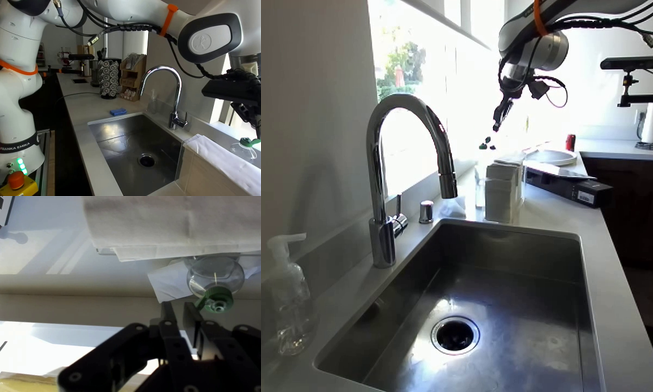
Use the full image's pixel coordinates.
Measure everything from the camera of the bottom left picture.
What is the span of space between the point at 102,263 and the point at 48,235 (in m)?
0.132

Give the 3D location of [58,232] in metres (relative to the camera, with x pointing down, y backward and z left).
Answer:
(-0.132, -0.439, 0.153)

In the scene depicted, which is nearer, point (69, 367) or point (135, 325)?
point (69, 367)

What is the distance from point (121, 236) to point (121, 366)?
0.146 metres

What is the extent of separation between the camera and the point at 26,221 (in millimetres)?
438

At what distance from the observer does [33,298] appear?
604 mm

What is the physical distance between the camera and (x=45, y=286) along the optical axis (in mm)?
576

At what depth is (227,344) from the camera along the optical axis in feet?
0.317

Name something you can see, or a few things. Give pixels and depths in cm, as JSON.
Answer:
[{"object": "small spout", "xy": [219, 307], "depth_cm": 20.1}, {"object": "lid", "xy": [201, 303], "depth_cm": 21.4}]

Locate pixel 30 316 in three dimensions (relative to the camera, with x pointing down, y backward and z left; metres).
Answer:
(0.060, -0.554, 0.269)

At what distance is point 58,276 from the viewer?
538mm

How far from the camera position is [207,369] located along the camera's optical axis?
0.089 m

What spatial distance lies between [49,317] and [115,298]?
17.8cm

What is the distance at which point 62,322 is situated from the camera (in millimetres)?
518

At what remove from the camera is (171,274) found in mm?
422

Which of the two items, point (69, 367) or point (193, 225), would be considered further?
point (193, 225)

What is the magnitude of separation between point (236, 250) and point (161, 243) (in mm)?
77
